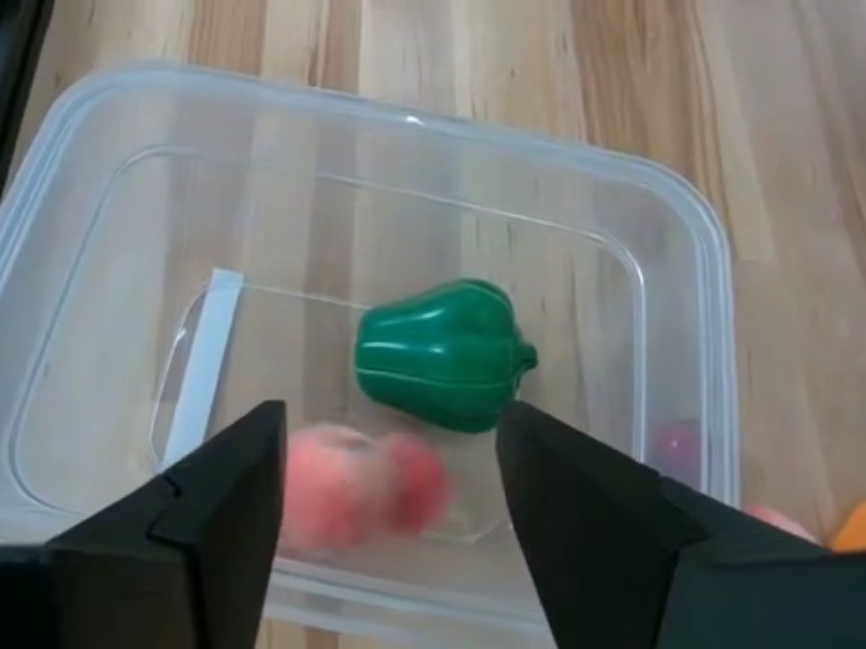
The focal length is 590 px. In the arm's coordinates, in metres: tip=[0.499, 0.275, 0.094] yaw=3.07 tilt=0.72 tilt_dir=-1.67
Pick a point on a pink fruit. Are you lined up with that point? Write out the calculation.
Pink fruit: pixel (347, 493)
Spot straight below the gripper: (378, 481)
Gap right in the picture ≈ -0.010 m
Gap up in the picture ≈ -0.004 m
Picture right, in the arm's axes = (cos(yaw), sin(yaw)) = (cos(3.07), sin(3.07)) = (-0.997, 0.072)
Picture up, in the arm's axes = (-sin(yaw), cos(yaw)) = (-0.072, -0.997)
Move = gap right × picture right + gap up × picture up = -0.010 × (-0.997, 0.072) + (-0.004) × (-0.072, -0.997) = (0.010, 0.003) m
Goal = tip + move = (0.499, 0.275) + (0.010, 0.003) = (0.509, 0.278) m
Length of the move = √(0.010² + 0.003²) = 0.010 m
Lined up (within 0.02 m)? 0.010 < 0.02, so yes
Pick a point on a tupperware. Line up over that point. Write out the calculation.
Tupperware: pixel (22, 305)
Spot straight below the gripper: (378, 481)
Gap right in the picture ≈ -0.088 m
Gap up in the picture ≈ 0.034 m
Picture right, in the arm's axes = (cos(yaw), sin(yaw)) = (cos(3.07), sin(3.07)) = (-0.997, 0.072)
Picture up, in the arm's axes = (-sin(yaw), cos(yaw)) = (-0.072, -0.997)
Move = gap right × picture right + gap up × picture up = -0.088 × (-0.997, 0.072) + 0.034 × (-0.072, -0.997) = (0.085, -0.040) m
Goal = tip + move = (0.499, 0.275) + (0.085, -0.040) = (0.584, 0.235) m
Length of the move = √(0.085² + (-0.040)²) = 0.094 m
Lined up before the move (within 0.02 m)? 0.094 ≥ 0.02, so no
